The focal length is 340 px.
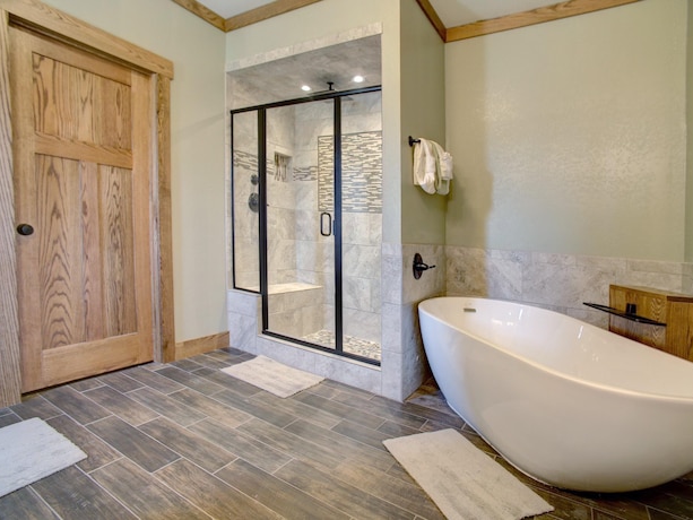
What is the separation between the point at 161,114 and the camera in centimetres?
255

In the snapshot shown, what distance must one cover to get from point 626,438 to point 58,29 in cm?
342

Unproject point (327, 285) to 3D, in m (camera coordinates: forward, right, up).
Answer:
(3.87, -0.22, -0.29)

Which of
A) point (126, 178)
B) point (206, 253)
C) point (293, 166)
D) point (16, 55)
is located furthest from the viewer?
point (293, 166)

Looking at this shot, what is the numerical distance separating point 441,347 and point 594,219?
4.82 ft

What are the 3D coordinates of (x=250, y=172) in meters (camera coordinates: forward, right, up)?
(3.25, -0.92, 0.83)

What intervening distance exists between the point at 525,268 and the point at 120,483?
2686mm

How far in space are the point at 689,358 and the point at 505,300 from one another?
3.70 ft

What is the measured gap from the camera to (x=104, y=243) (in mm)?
2371

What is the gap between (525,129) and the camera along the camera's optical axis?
8.24 feet

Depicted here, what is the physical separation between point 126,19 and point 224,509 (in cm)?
299

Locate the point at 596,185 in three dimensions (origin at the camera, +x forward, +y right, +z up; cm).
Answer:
(232, 170, 50)

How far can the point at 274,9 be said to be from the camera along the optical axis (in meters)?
2.65

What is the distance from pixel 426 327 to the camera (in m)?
2.03

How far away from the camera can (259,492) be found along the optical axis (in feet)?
4.47

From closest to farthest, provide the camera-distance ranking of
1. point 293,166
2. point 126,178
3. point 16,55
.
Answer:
point 16,55, point 126,178, point 293,166

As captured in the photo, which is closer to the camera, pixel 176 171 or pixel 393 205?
pixel 393 205

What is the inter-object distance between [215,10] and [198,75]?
21.9 inches

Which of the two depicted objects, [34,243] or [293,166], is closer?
[34,243]

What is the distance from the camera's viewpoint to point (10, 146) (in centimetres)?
192

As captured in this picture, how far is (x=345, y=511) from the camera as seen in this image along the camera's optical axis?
1.27 m

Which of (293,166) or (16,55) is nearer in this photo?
(16,55)

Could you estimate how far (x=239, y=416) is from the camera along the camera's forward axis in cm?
193
